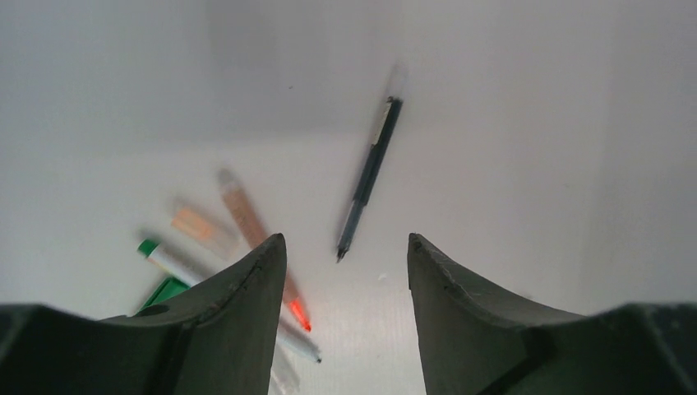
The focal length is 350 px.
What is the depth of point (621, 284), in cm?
25.9
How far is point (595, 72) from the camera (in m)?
0.227
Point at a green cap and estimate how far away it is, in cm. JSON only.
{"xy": [149, 244], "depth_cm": 20.3}
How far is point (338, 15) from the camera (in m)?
0.200
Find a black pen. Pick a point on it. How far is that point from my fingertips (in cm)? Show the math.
Where the fingertips would meet: pixel (346, 241), depth ≈ 14.9 cm
Black pen: pixel (393, 103), depth ≈ 20.8 cm
Ahead = object depth - fingertip depth = 20.8 - 14.9 = 5.9 cm
Right of the fingertips ≈ 2.7 cm
Down from the fingertips ≈ -7.4 cm
Straight-line distance = √(ahead² + right² + down²) = √(5.9² + 2.7² + (-7.4)²) = 9.8 cm
